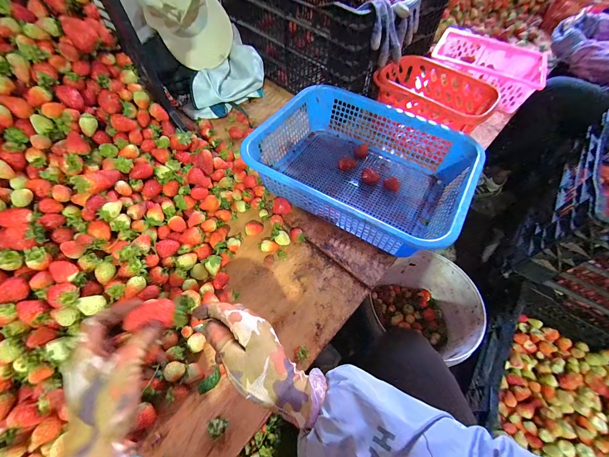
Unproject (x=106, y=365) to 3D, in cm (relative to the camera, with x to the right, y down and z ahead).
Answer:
(-18.0, 12.4, 24.3)

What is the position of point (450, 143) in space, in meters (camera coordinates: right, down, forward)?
(0.287, -0.167, 0.528)

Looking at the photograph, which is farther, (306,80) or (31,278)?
(306,80)

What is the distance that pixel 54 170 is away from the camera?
0.404 metres

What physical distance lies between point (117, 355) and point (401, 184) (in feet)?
1.759

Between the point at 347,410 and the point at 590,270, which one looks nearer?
the point at 347,410

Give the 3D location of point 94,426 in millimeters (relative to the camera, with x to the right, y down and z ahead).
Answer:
(-173, 163, 221)

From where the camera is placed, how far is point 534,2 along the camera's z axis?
3.152 ft

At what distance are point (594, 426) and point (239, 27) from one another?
3.977 feet

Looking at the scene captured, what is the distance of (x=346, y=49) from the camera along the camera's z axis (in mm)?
553

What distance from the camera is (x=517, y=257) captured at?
658mm

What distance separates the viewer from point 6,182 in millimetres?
388

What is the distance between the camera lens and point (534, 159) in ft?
2.834

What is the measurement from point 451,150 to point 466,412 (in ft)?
1.449

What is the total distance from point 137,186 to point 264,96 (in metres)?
0.419

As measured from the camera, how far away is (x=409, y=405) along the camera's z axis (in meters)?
0.281

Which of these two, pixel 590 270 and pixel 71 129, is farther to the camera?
pixel 590 270

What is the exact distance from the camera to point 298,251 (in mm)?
481

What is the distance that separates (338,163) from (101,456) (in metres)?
0.547

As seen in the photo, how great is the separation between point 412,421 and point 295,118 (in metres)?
0.549

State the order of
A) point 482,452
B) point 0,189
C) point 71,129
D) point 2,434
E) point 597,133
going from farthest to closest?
point 597,133
point 71,129
point 0,189
point 2,434
point 482,452

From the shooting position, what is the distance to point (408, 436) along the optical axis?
0.240m

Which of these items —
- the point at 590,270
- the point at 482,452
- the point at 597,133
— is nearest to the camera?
the point at 482,452
